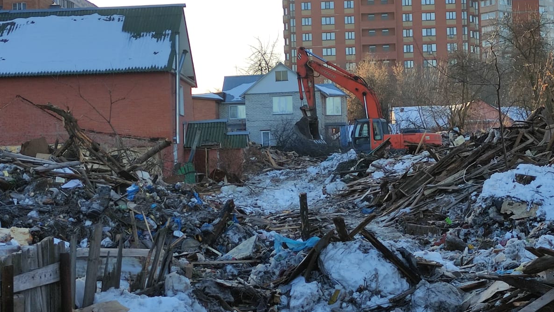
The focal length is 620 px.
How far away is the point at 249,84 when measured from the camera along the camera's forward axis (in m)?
58.4

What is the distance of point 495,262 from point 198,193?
396 inches

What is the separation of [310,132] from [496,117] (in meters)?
20.0

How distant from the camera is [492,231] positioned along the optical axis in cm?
1174

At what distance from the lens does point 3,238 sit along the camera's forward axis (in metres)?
10.1

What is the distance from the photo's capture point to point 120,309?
602 centimetres

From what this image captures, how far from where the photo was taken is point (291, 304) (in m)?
8.53

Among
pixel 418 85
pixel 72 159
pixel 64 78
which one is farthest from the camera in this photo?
pixel 418 85

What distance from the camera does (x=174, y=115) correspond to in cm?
2851

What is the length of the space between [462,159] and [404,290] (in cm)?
809

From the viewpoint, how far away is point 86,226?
11.8 metres

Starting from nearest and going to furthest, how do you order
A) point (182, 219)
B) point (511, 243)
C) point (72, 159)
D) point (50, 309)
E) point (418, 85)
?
point (50, 309) < point (511, 243) < point (182, 219) < point (72, 159) < point (418, 85)

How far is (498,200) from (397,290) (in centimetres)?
460

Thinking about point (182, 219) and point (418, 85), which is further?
point (418, 85)

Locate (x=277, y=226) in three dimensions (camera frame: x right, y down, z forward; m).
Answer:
(0.00, 1.58, 13.99)

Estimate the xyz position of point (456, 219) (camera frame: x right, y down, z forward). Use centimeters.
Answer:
(383, 137, 1315)

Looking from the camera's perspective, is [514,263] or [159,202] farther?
[159,202]

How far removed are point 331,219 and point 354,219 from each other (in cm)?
70

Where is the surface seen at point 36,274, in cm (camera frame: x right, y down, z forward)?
(-196, 97, 521)

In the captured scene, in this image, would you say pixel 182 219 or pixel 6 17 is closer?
pixel 182 219

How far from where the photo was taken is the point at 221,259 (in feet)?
35.8

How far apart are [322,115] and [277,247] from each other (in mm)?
44689

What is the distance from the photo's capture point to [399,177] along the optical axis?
689 inches
